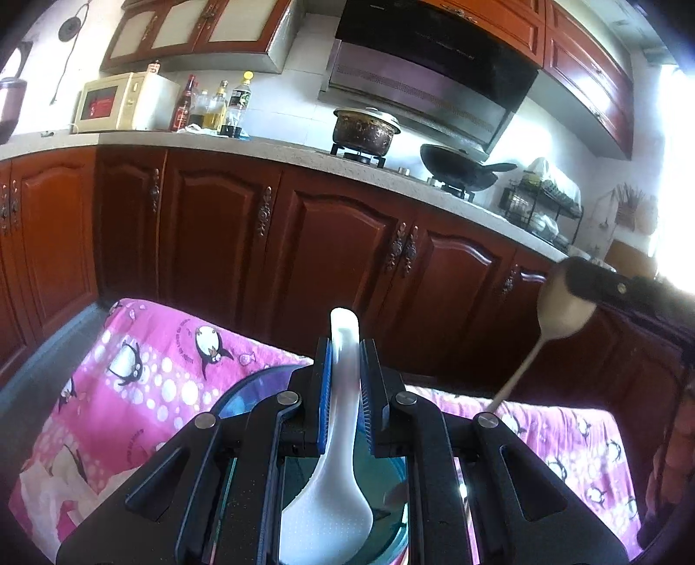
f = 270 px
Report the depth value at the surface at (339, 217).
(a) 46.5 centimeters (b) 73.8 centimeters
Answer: (b) 73.8 centimeters
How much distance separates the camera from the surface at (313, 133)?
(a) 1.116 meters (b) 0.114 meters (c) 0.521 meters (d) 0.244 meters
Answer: (a) 1.116 meters
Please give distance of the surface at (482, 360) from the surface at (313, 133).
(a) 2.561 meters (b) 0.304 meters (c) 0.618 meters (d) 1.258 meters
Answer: (d) 1.258 meters
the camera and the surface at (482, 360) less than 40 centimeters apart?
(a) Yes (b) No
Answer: (b) No
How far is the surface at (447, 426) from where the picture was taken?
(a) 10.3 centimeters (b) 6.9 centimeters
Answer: (b) 6.9 centimeters
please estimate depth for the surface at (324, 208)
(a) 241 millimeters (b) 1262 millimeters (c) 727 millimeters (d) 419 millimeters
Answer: (c) 727 millimeters
